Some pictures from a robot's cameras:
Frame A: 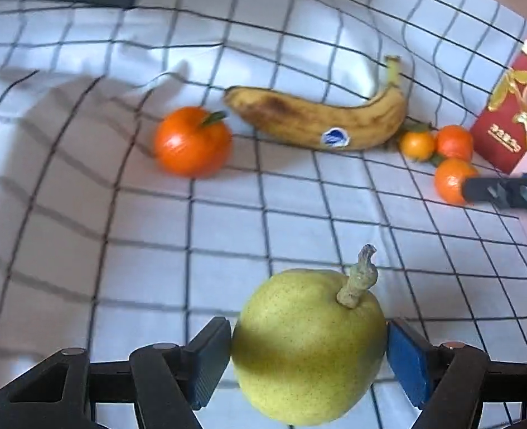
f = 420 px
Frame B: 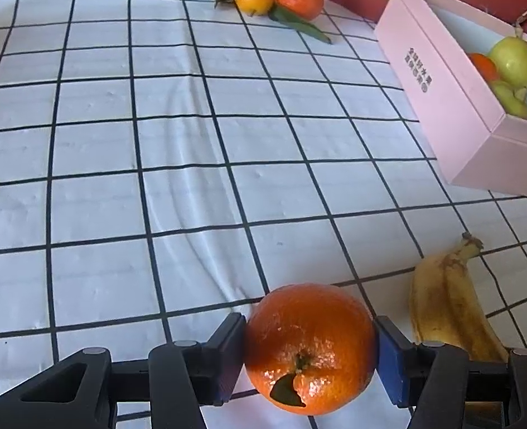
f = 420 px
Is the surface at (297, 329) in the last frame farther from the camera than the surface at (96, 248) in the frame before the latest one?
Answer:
No.
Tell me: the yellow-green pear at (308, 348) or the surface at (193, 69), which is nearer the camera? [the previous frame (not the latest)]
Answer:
The yellow-green pear at (308, 348).
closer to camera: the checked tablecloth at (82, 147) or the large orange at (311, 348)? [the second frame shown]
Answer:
The large orange.
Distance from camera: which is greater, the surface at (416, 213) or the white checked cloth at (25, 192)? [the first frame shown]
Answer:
The surface at (416, 213).
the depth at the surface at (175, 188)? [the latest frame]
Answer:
20.5 centimetres.
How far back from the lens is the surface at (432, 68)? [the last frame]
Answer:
28.4 centimetres.
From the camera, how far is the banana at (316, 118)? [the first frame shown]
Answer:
30.9 centimetres.
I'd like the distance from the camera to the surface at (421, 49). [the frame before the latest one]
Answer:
40.6 centimetres.
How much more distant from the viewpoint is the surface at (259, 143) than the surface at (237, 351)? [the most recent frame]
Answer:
11.6 centimetres.
